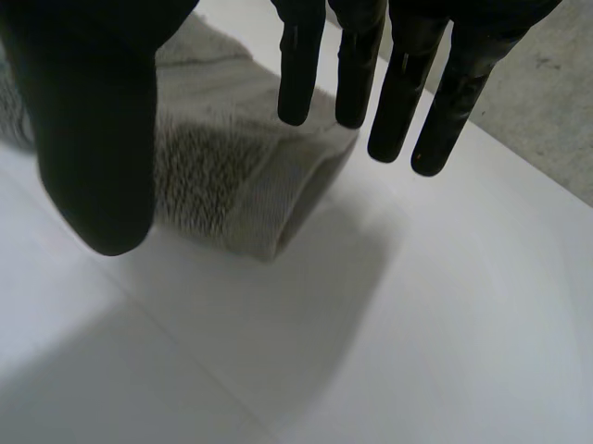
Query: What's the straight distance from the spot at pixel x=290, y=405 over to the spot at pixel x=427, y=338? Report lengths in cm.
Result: 9.7 cm
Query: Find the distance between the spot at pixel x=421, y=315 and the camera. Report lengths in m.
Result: 0.225 m
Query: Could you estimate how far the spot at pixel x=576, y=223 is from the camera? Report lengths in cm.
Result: 40.6 cm
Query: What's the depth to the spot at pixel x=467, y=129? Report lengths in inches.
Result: 18.7 in
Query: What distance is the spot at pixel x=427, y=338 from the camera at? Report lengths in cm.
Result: 21.8 cm
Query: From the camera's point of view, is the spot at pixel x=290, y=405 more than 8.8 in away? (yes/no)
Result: no
